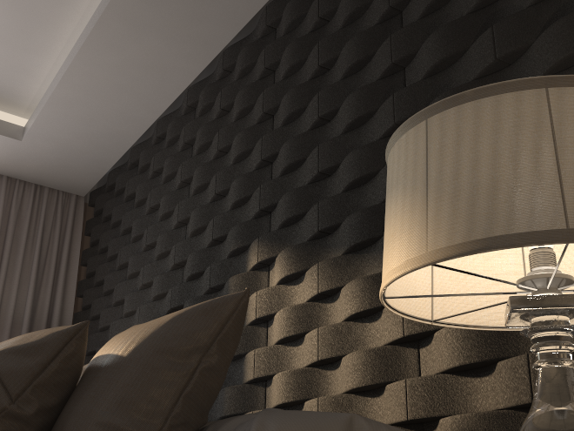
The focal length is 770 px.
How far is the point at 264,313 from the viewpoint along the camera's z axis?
2605mm

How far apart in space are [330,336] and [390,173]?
47.2 inches

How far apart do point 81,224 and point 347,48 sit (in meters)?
3.10

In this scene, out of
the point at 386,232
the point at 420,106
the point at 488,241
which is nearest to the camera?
the point at 488,241

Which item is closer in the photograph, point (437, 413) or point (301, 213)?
point (437, 413)

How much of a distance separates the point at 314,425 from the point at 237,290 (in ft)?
3.98

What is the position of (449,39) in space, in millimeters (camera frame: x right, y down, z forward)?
(429, -464, 1984)

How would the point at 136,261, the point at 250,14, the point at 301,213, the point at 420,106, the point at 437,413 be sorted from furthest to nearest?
the point at 136,261, the point at 250,14, the point at 301,213, the point at 420,106, the point at 437,413

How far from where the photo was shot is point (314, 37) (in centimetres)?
273

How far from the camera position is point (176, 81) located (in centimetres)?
370

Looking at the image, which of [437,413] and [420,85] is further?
[420,85]

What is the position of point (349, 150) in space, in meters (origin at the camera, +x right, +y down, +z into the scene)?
(0.19, -0.20, 2.37)

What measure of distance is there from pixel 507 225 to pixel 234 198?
215 centimetres

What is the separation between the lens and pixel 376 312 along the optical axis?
6.88 feet

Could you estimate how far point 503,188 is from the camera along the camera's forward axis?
906 millimetres

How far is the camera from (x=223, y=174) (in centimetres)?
316

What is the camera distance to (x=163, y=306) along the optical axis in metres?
3.54

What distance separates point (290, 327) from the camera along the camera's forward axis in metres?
2.42

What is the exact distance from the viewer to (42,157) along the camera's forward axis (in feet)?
15.0

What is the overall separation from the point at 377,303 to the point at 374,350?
124 millimetres

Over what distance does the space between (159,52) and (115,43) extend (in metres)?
0.20

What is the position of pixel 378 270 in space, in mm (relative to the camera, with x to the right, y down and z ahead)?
(254, 150, 2115)

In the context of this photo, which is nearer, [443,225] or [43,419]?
[443,225]
